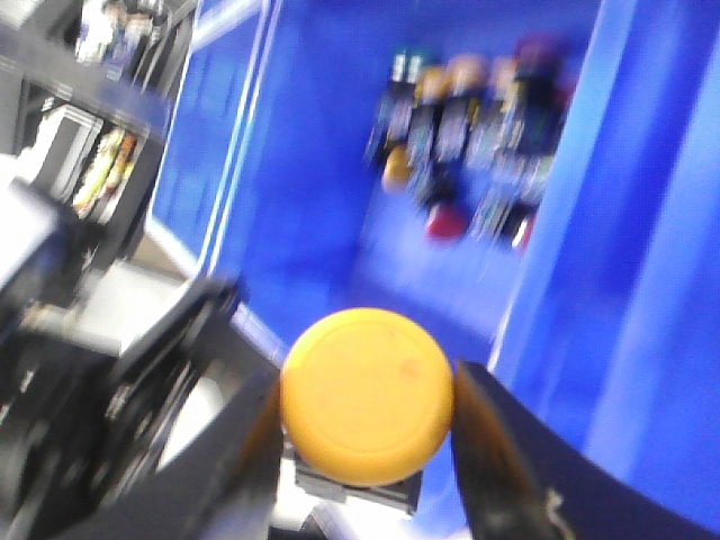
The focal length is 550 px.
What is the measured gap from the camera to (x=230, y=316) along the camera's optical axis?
27.0 centimetres

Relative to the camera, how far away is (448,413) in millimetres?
115

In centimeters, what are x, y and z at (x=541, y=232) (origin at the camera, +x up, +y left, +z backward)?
(1.0, -7.3, -22.0)

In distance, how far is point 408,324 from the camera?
0.409 feet

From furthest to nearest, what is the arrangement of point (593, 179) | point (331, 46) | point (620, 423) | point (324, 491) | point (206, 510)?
1. point (331, 46)
2. point (593, 179)
3. point (620, 423)
4. point (324, 491)
5. point (206, 510)

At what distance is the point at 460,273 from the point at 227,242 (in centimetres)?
25.1

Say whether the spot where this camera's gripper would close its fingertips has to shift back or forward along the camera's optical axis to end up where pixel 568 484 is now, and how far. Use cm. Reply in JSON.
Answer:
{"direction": "back", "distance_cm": 4.5}

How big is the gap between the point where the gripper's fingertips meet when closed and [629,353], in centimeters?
10.8

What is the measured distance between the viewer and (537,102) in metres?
0.413

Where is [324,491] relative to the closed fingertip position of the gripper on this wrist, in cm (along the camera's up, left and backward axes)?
(-1.9, 1.0, -0.4)

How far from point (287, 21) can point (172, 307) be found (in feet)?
1.293

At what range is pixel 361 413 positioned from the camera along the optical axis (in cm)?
11.3

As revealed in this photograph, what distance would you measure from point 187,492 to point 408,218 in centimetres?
50.5

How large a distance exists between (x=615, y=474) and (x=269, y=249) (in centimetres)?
47.5

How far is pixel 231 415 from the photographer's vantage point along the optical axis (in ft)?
0.304

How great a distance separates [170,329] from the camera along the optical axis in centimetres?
25.1

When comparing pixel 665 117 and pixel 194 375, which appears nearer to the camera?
pixel 665 117

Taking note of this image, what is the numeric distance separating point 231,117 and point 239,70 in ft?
0.272

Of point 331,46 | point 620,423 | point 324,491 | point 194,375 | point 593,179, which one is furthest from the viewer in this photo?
point 331,46

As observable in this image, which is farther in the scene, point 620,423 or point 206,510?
point 620,423

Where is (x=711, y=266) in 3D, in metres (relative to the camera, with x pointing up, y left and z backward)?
(-0.003, -0.110, -0.173)

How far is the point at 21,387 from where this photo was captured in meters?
0.206

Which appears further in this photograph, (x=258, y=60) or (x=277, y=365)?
(x=258, y=60)

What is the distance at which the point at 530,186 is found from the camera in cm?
39.6

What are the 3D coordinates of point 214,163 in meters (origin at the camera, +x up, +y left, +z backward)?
(0.167, 0.254, -0.992)

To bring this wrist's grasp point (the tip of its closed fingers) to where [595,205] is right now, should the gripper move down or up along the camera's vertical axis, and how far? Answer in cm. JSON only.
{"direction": "up", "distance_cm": 5.2}

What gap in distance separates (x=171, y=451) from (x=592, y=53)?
0.244 m
